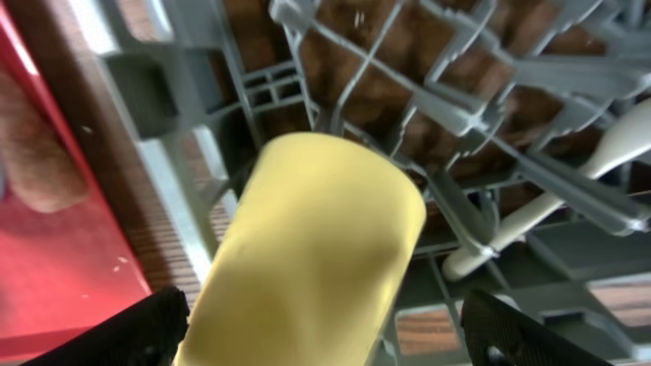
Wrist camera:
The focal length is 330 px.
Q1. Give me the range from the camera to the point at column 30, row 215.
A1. about 24.8 centimetres

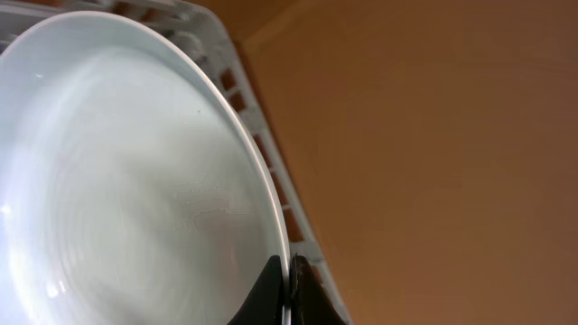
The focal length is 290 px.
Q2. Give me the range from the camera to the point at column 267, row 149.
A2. about 38.0 centimetres

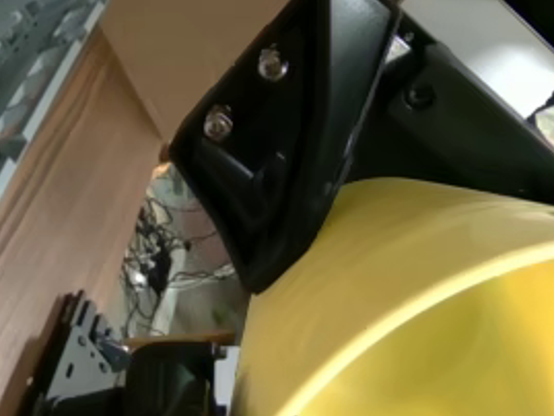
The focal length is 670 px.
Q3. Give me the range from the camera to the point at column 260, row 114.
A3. about 16.2 centimetres

